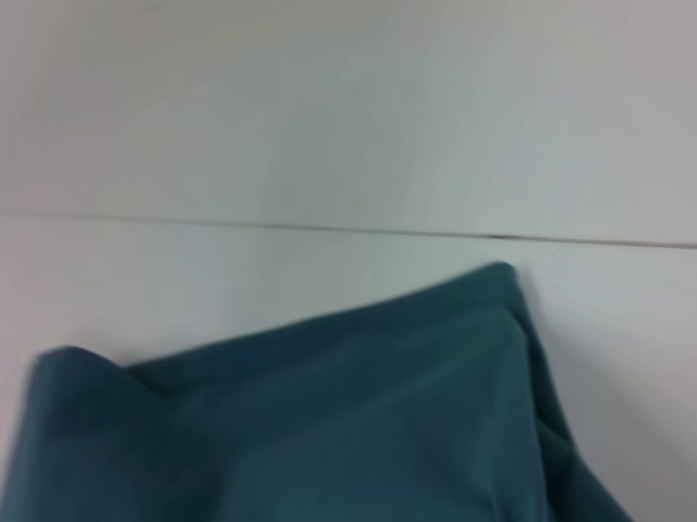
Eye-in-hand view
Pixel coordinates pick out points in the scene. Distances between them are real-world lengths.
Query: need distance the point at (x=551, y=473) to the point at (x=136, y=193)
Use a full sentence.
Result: The point at (x=551, y=473) and the point at (x=136, y=193) are 326 mm apart.
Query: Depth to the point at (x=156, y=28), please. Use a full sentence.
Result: In camera coordinates, the point at (x=156, y=28) has a depth of 584 mm.
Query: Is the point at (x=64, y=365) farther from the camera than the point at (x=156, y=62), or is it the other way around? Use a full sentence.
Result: Of the point at (x=64, y=365) and the point at (x=156, y=62), the one with the larger depth is the point at (x=156, y=62).
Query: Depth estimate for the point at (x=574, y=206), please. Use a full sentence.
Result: Relative to the camera, the point at (x=574, y=206) sits at a depth of 342 mm.
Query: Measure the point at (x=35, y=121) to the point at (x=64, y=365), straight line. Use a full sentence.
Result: The actual distance between the point at (x=35, y=121) and the point at (x=64, y=365) is close to 302 mm.
